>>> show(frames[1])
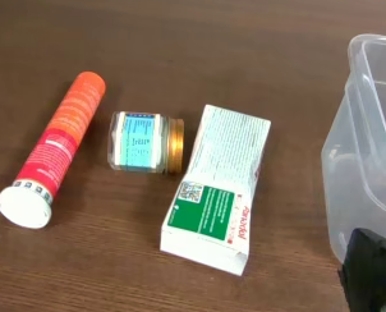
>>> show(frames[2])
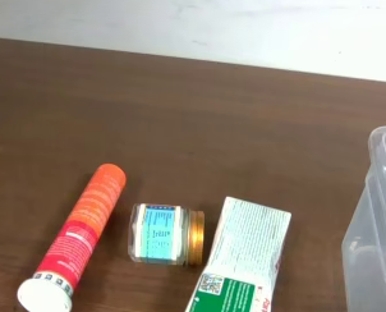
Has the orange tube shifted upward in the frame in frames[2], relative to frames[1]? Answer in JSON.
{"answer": "no"}
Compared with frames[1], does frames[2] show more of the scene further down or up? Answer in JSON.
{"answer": "up"}
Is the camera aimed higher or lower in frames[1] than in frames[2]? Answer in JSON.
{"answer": "lower"}
